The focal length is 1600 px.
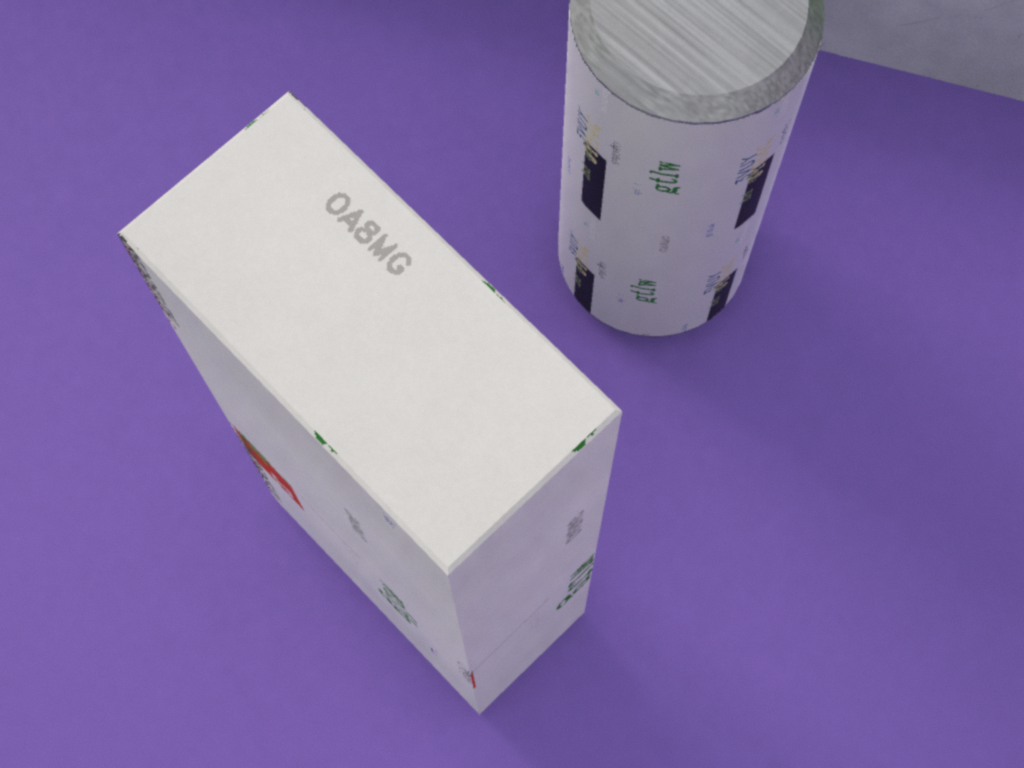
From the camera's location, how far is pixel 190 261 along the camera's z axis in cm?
26.4

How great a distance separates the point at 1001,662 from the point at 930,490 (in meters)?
0.049

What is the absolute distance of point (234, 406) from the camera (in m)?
0.328

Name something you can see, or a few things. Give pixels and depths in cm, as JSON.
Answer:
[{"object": "box", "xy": [386, 394], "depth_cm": 25.6}]

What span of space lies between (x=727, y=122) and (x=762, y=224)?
13.6 cm

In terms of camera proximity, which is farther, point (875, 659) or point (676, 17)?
point (875, 659)

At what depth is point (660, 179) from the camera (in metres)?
0.351

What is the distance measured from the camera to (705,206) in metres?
0.364

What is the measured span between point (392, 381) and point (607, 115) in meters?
0.106

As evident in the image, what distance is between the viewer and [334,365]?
25.8 centimetres

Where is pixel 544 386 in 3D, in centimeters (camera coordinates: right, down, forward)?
(0.5, 0.0, 25.7)

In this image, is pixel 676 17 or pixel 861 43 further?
pixel 861 43

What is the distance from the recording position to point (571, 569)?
0.346 metres

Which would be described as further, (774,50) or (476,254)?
(476,254)

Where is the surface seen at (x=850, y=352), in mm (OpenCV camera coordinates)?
(94, -9, 447)

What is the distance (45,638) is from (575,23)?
0.217 m

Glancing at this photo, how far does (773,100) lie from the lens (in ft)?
1.070

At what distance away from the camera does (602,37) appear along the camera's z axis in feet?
1.072
